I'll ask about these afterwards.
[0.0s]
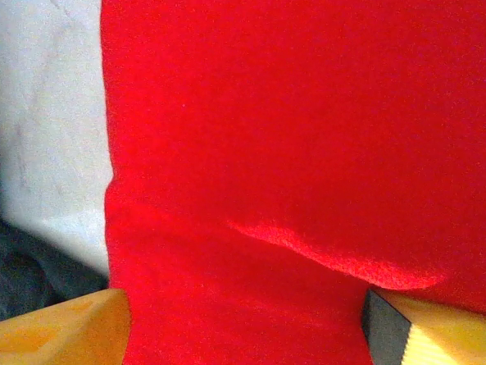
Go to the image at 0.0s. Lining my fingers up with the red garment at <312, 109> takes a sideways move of two centimetres to the right.
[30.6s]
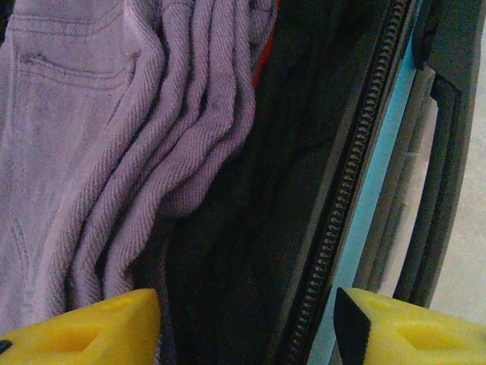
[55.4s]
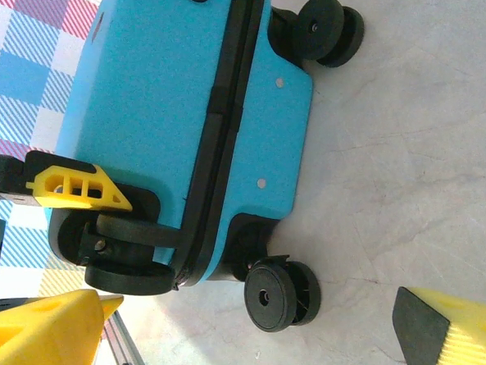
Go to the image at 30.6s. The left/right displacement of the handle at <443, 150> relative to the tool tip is six centimetres to the right.
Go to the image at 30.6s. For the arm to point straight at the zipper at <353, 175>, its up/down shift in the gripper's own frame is three centimetres up.
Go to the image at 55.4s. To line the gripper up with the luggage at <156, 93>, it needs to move seven centimetres to the left.
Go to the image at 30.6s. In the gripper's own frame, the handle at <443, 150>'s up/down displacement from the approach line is four centimetres up.
